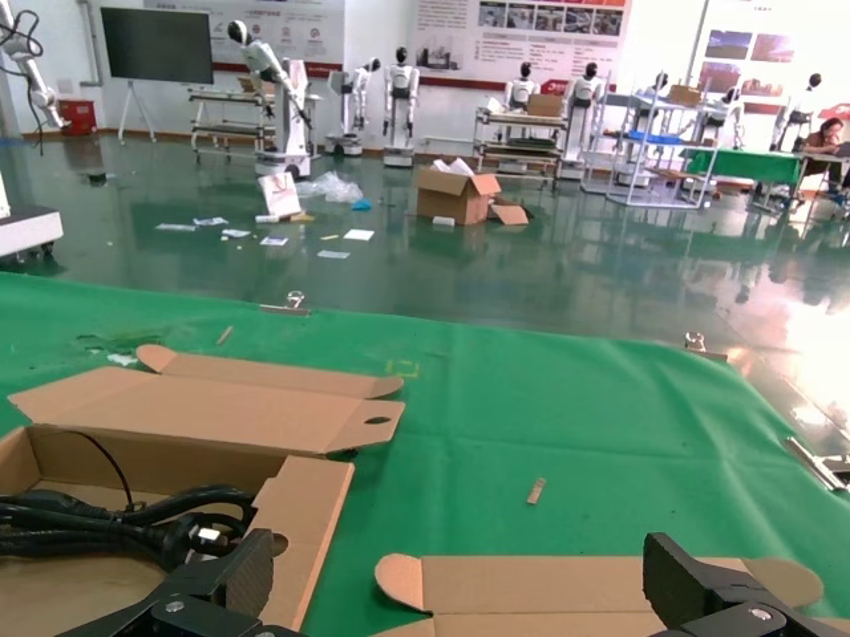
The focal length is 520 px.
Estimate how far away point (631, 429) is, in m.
0.55
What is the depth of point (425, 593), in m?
0.34
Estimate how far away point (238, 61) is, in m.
5.76
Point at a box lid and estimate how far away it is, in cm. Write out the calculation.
Pixel: (173, 364)
Opposite edges: (137, 356), (395, 391)
Size in pixels = √((395 - 137)² + (391 - 356)²) = 260 px
Actual size ≈ 29.4 cm
Distance from the camera = focal length × actual size / size in pixels = 520 × 29.4 / 260 = 58.8 cm
